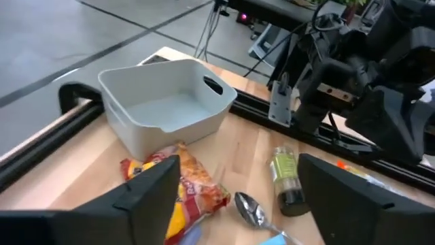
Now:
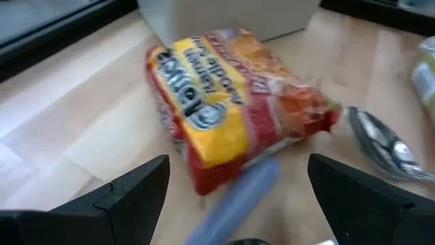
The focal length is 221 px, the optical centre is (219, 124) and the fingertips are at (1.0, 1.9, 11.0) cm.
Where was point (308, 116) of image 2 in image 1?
[215, 201]
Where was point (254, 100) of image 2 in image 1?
[187, 198]
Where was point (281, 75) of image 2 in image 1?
[201, 179]
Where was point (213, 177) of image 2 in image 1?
[170, 242]
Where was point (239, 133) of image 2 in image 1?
[181, 217]
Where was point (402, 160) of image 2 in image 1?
[258, 219]
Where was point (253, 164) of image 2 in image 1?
[188, 231]
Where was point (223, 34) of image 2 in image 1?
[168, 150]
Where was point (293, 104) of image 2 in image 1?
[207, 197]
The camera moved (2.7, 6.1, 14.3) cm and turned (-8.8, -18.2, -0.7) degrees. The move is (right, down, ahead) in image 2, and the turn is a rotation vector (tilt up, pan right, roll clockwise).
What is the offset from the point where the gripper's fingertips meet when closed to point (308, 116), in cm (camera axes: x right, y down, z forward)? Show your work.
Match in image 1: (215, 201)
Lens distortion: small
Without the rotation = (215, 201) rotated by (8.8, 18.2, 0.7) degrees = (285, 167)
Shift in y = 167 − 116 = 51 px
Pixels from centre = 167 − 124 = 43 px
Depth = (focal length × move down − pixels from centre × move ahead) / shift = (221 × 6.1 − 43 × 14.3) / 51 = (1348.1 − 614.9) / 51 = 733.2 / 51 = 14.4 cm
Right of the camera = (x − centre x) × depth / focal length = (308 − 219) × 14.4 / 221 = 5.8 cm
Down from the camera = (y − centre y) × depth / focal length = (116 − 124) × 14.4 / 221 = -0.5 cm
From the fingertips = (right, down, depth) − fingertips = (5.8, -0.5, 14.4) − (1.0, 1.9, 11.0) = (4.8, -2.4, 3.4) cm
Between the fingers? no
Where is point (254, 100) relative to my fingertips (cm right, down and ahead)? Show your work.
Match in image 1: (187, 198)
Lens distortion: small
Without the rotation = (187, 198) rotated by (8.8, 18.2, 0.7) degrees = (257, 162)
Shift in y = 162 − 100 = 62 px
Pixels from centre = 162 − 124 = 38 px
Depth = (focal length × move down − pixels from centre × move ahead) / shift = (221 × 6.1 − 38 × 14.3) / 62 = (1348.1 − 543.4) / 62 = 804.7 / 62 = 13.0 cm
Right of the camera = (x − centre x) × depth / focal length = (254 − 219) × 13.0 / 221 = 2.1 cm
Down from the camera = (y − centre y) × depth / focal length = (100 − 124) × 13.0 / 221 = -1.4 cm
From the fingertips = (right, down, depth) − fingertips = (2.1, -1.4, 13.0) − (1.0, 1.9, 11.0) = (1.1, -3.3, 2.0) cm
Between the fingers? no
